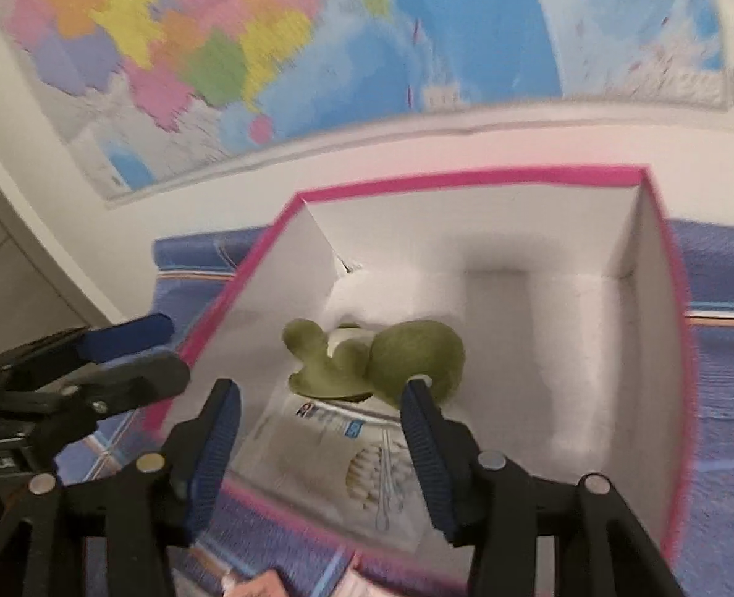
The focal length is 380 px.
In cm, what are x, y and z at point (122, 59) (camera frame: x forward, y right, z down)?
(31.5, -28.2, -28.9)

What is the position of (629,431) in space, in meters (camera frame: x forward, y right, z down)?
(0.191, 0.173, 0.085)

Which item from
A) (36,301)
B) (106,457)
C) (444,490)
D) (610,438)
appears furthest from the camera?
(36,301)

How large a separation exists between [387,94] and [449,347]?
0.193 m

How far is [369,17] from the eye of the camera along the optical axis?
0.712 ft

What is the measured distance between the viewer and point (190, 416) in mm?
245

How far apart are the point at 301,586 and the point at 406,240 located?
0.955 ft

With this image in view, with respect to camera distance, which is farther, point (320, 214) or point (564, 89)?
point (320, 214)

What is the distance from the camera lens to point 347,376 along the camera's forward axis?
0.253 meters

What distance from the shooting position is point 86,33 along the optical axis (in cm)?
29.2

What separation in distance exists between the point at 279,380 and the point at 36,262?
1.323m

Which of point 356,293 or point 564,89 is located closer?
point 564,89

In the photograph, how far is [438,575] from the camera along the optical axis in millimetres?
186

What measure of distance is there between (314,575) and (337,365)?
151mm

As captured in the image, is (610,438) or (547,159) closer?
(610,438)

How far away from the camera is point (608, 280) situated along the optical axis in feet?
0.878

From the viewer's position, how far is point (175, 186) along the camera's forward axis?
47.7 cm

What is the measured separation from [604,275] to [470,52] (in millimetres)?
200

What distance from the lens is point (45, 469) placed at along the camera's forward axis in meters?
0.081

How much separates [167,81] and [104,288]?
1.122m

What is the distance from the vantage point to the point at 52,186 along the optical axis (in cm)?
70.8

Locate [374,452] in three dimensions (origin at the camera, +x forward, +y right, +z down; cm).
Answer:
(24.6, 0.7, 10.5)

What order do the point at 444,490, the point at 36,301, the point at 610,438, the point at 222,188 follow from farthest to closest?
1. the point at 36,301
2. the point at 222,188
3. the point at 610,438
4. the point at 444,490
